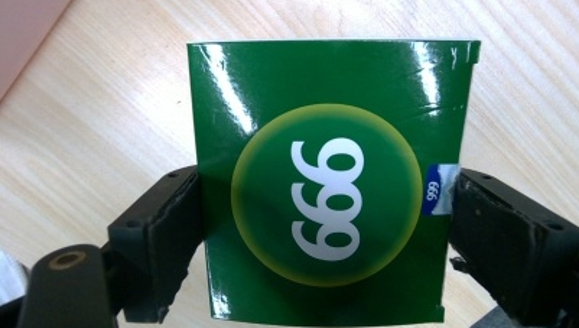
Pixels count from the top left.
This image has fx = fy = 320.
In this picture, how far from the camera is the green box at 329,182, in cm? Format: JSON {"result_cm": 8.3}
I'm checking: pixel 524,133 further than 40 cm from the camera? Format: JSON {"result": false}
Where along the depth axis is pixel 342,217, counting from the camera, in cm? Format: JSON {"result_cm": 8.5}
Is pixel 182,174 more remote from the camera than pixel 198,281? Format: JSON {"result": false}
Taking depth into account, what's the distance between the green box at 329,182 and pixel 524,133, in cm? Format: JSON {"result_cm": 16.7}
I want to know how far pixel 545,136 is from the camera. In cm, please. Format: JSON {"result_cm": 18.4}
